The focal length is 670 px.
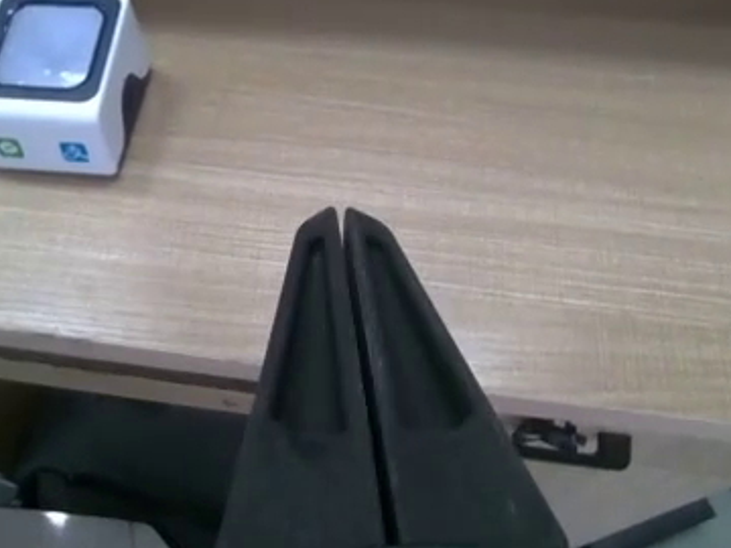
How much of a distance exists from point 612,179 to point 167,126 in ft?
0.986

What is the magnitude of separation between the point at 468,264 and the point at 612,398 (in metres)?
0.110

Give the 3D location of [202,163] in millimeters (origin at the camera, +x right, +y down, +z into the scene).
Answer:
(-110, -74, 438)

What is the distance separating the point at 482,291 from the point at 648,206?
0.130 metres

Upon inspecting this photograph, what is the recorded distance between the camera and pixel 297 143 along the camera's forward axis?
1.486ft

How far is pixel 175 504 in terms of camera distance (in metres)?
1.005

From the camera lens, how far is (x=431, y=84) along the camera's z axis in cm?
48.7

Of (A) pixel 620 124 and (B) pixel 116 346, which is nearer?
(B) pixel 116 346

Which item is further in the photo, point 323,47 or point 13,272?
point 323,47

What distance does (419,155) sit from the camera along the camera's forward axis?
0.457 metres

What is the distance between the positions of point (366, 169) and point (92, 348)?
0.209m

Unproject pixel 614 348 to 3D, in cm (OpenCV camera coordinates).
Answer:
(14.2, 4.3, 40.6)

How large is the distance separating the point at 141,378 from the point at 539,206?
287mm

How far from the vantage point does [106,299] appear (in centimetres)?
38.7

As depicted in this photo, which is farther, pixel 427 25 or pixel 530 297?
pixel 427 25

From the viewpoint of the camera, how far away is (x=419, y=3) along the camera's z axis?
0.525 meters

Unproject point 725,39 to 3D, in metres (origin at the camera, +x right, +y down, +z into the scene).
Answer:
(0.265, -0.175, 0.528)

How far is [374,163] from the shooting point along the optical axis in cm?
45.0

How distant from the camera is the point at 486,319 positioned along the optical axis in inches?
15.95

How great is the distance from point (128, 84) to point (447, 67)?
0.228 meters

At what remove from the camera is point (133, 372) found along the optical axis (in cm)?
43.8
